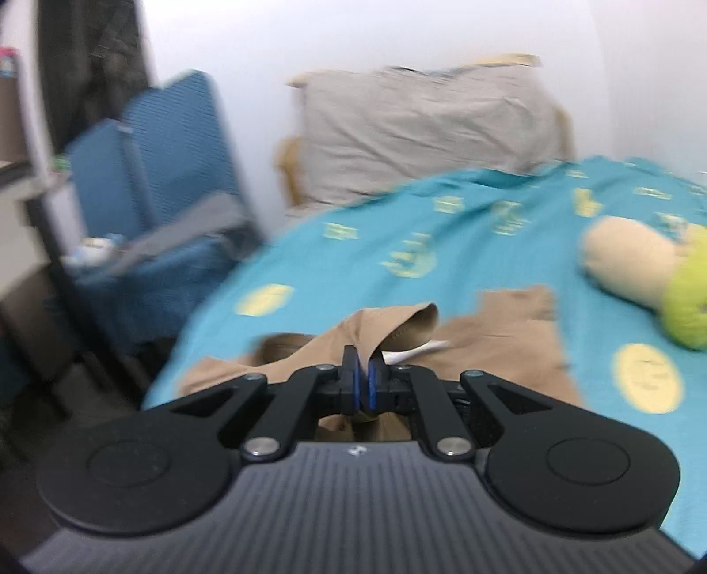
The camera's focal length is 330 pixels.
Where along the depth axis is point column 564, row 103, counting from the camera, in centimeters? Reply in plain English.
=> Along the camera's viewing axis, point column 564, row 103 is 77.3 cm out.
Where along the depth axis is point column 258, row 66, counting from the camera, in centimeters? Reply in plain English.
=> Along the camera's viewing axis, point column 258, row 66 is 83.0 cm out.
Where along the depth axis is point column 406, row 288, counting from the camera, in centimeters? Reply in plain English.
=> Along the camera's viewing axis, point column 406, row 288 is 35.6 cm out.
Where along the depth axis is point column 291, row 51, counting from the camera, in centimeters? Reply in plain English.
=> Along the camera's viewing axis, point column 291, row 51 is 80.3 cm out.
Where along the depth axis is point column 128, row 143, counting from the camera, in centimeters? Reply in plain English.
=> Along the camera's viewing axis, point column 128, row 143 is 92.9 cm out.
